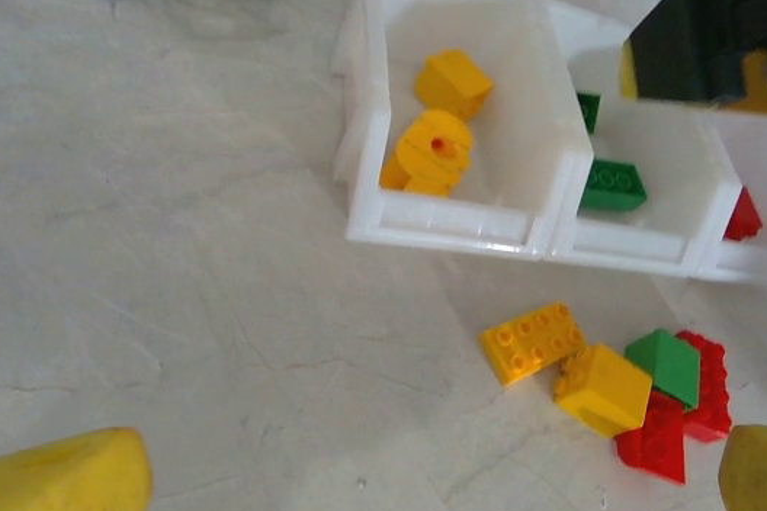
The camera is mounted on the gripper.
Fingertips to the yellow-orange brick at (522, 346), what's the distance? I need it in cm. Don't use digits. twenty-four centimetres
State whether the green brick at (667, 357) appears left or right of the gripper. right
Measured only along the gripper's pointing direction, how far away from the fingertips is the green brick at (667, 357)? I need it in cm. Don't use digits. twenty-one centimetres
